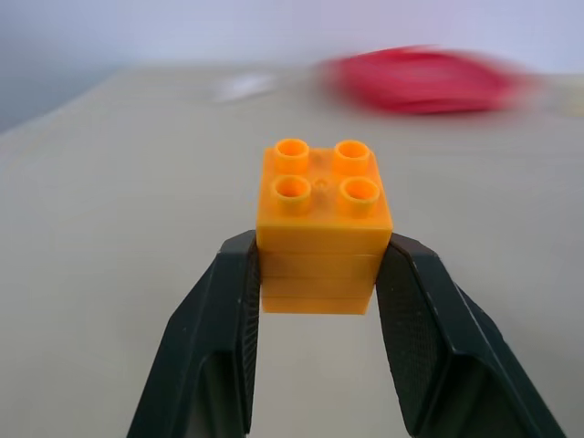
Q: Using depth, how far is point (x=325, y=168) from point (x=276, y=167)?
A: They're about 13 mm apart.
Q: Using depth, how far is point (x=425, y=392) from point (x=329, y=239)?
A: They're about 37 mm apart.
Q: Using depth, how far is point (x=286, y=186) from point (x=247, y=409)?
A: They're about 49 mm apart.
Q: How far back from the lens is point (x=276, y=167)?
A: Roughly 94 mm.
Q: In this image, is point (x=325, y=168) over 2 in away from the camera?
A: yes
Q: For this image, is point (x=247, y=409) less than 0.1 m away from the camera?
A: yes
